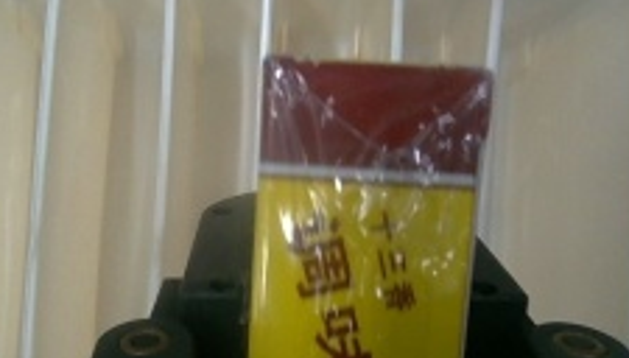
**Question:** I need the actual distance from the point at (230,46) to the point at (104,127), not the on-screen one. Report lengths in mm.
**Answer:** 46 mm

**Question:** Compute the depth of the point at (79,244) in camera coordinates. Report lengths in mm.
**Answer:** 180 mm

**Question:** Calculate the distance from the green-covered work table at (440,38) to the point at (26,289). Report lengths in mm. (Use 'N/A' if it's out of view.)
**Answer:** N/A

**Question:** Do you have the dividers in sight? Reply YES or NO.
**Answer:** YES

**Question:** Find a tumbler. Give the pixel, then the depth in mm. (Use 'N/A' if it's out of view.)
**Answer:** N/A

